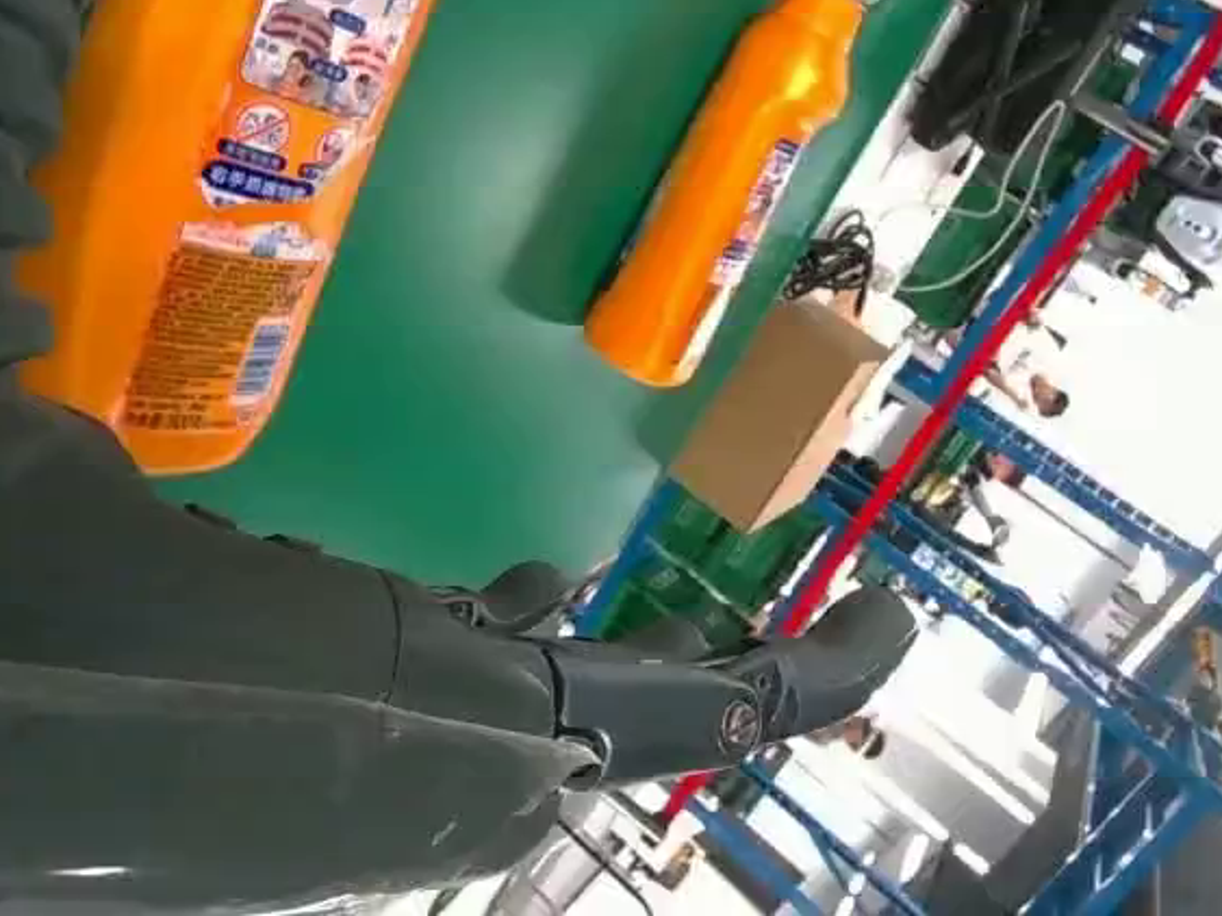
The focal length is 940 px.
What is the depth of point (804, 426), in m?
0.97
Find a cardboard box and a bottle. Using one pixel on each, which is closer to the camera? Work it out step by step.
Cardboard box: at (767, 437), depth ≈ 98.9 cm
Bottle: at (780, 92), depth ≈ 55.3 cm
Compare the depths: 55.3 < 98.9
Answer: bottle
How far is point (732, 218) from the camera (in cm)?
58.2
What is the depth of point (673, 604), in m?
3.02
